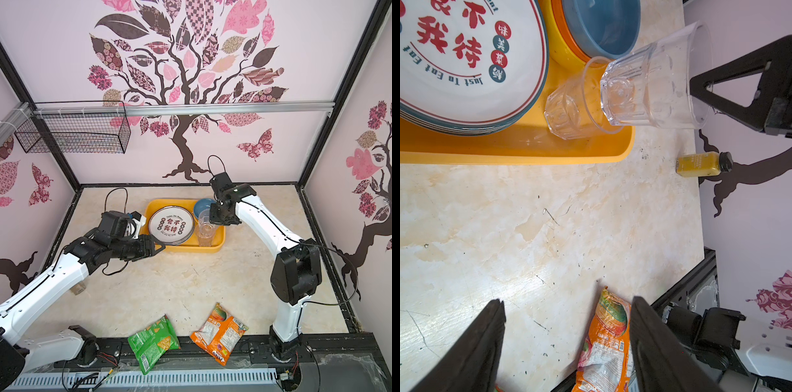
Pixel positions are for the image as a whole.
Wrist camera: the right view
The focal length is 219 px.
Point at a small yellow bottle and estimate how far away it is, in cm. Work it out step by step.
Position in the image: (699, 165)
Endpoints: (703, 153), (705, 176)
Apparent size = √((705 − 703)² + (176 − 153)²) = 23 px
Real size ≈ 5.2 cm
Distance = focal length × real size / apparent size = 219 × 5.2 / 23 = 49.5 cm
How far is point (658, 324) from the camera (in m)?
0.076
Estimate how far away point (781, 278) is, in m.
0.577
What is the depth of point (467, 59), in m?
0.223
